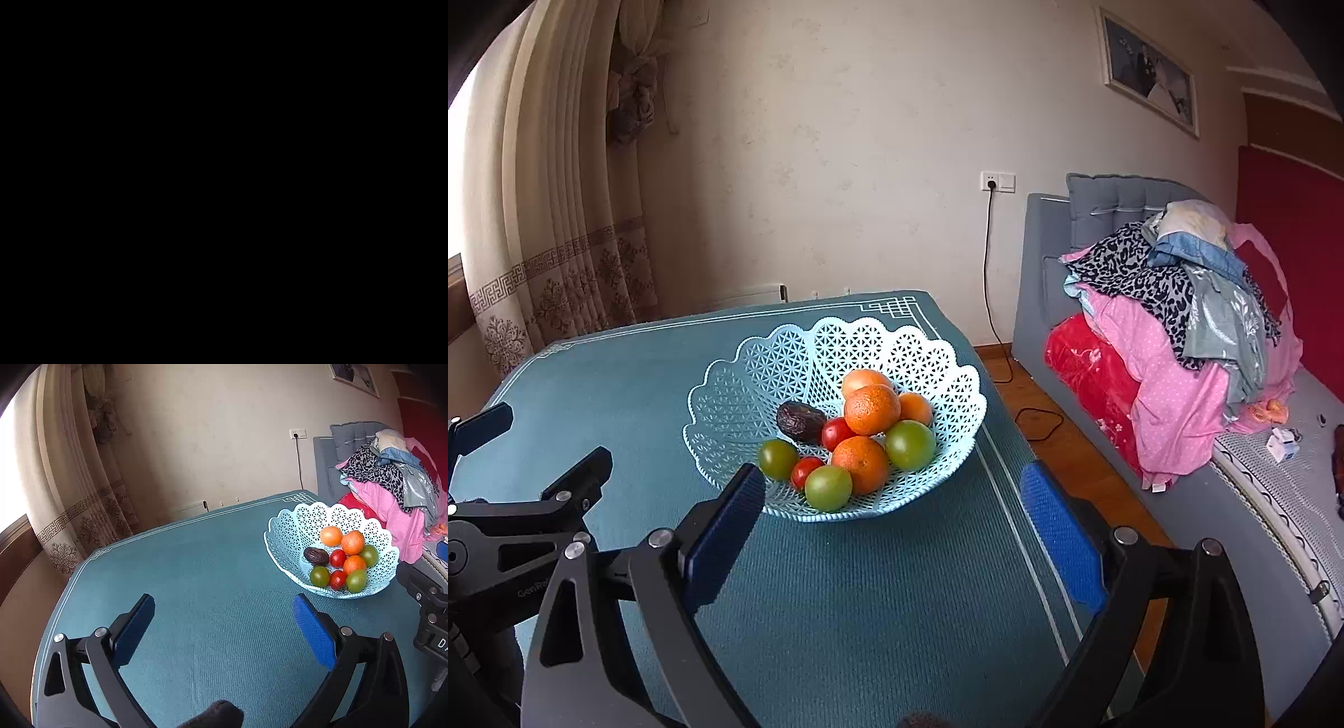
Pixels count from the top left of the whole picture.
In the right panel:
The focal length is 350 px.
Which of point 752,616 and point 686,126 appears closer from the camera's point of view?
point 752,616

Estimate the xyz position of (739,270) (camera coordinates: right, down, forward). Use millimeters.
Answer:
(-651, -424, 1325)

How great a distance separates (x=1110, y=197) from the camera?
1214 millimetres

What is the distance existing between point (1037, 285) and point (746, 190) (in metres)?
1.34

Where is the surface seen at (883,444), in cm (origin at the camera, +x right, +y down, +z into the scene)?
(-0.7, 5.2, 24.3)

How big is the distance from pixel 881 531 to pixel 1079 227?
5.253 feet

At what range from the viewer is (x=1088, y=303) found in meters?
1.23

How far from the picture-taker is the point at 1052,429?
1324mm

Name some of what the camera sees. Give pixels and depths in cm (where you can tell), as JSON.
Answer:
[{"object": "cable", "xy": [985, 269]}, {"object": "basket", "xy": [819, 384], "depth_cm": 32.2}]

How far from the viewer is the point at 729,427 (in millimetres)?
245

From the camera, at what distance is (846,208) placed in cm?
129.5

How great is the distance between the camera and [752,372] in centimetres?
29.2

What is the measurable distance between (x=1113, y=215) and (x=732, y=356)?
1650mm

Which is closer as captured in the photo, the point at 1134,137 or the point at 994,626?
the point at 994,626

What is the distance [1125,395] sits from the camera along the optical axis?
1000mm

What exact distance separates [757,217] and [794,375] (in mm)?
1201

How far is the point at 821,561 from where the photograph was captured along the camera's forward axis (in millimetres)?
185
